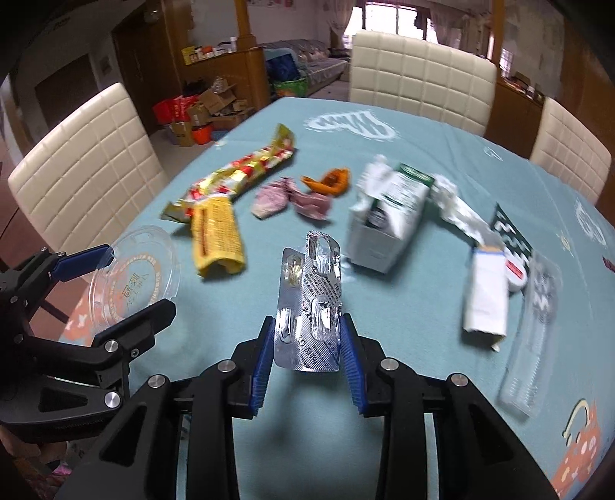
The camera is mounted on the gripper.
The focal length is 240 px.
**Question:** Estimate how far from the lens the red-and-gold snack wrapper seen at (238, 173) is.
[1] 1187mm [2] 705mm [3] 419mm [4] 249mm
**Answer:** 4

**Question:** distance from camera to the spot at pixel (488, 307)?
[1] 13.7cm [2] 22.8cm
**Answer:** 1

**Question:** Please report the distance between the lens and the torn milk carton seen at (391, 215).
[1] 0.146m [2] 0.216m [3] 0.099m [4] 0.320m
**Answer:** 1

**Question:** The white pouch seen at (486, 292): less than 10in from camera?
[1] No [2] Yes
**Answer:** 2

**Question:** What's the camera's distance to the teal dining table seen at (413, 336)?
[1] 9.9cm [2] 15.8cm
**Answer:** 2

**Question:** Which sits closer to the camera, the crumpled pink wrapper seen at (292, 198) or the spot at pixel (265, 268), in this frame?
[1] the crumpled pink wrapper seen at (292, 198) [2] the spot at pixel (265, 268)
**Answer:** 2

